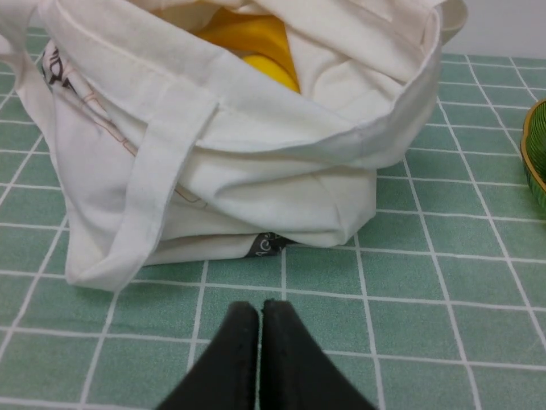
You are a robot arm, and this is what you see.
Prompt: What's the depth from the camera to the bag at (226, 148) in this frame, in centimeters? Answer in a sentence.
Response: The distance between the lens and the bag at (226, 148) is 24.1 cm.

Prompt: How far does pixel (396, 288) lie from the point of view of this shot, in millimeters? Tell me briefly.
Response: Looking through the camera, pixel (396, 288) is about 314 mm away.

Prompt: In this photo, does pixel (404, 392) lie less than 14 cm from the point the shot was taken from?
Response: No

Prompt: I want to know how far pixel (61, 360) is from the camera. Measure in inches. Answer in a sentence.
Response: From the viewpoint of this photo, pixel (61, 360) is 10.2 in away.

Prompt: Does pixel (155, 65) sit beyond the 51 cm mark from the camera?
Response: No

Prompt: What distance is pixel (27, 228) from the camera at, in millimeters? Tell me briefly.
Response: Pixel (27, 228) sits 326 mm from the camera.

